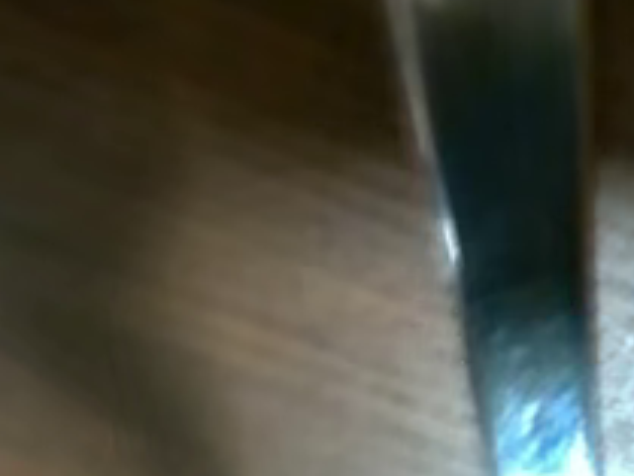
Query: quick q: the spot at (432, 43) farther from cam than the spot at (277, 392)?
Result: no
Query: Depth estimate for the spot at (608, 192), please. Use a full sentence.
Result: The distance from the camera to the spot at (608, 192) is 2.9 inches.
Query: does the spot at (408, 435) exceed 2 inches in distance from the camera
Result: yes
Query: What's the spatial distance between the spot at (432, 43) and the spot at (359, 192)? Use a full sentence.
Result: The real-world distance between the spot at (432, 43) and the spot at (359, 192) is approximately 0.5 inches.
Query: Depth of the spot at (520, 107) from the viewer? Use a full sentence.
Result: Seen from the camera, the spot at (520, 107) lies at a depth of 2.7 inches.
Query: Estimate the camera's range to the spot at (59, 131). Use a full sentence.
Result: The distance from the camera to the spot at (59, 131) is 3.1 inches.
